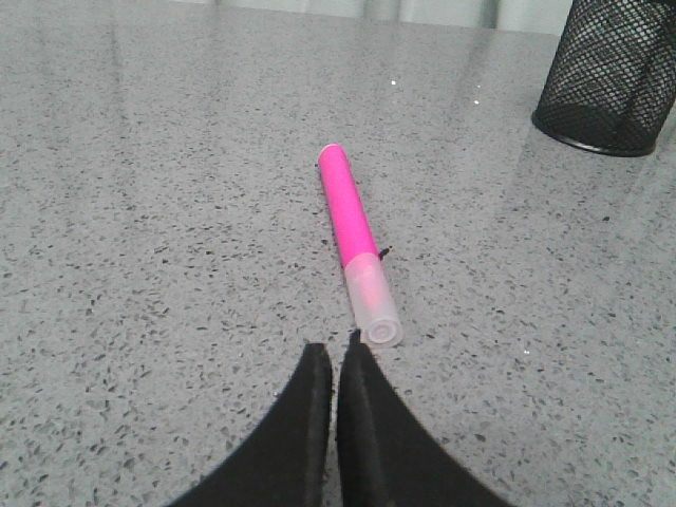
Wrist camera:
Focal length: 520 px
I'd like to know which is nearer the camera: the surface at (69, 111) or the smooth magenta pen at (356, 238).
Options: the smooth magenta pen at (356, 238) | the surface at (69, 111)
the smooth magenta pen at (356, 238)
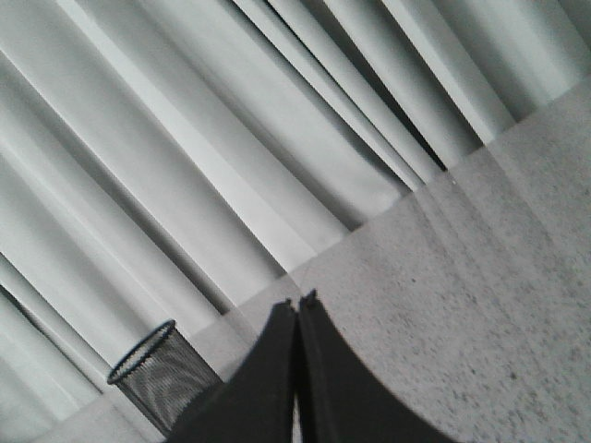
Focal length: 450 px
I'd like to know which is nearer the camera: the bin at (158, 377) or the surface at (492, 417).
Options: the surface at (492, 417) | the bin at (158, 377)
the surface at (492, 417)
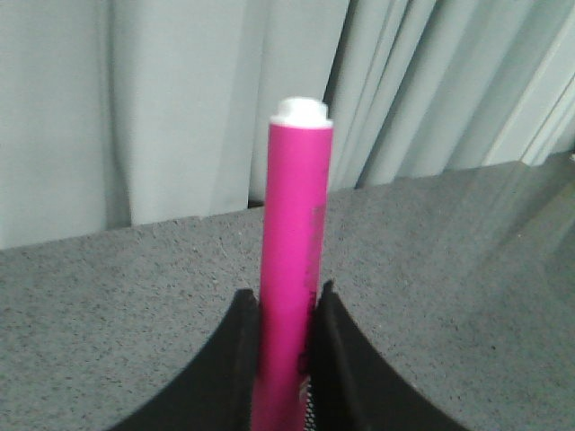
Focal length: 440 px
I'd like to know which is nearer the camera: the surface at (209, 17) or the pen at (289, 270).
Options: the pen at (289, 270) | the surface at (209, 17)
the pen at (289, 270)
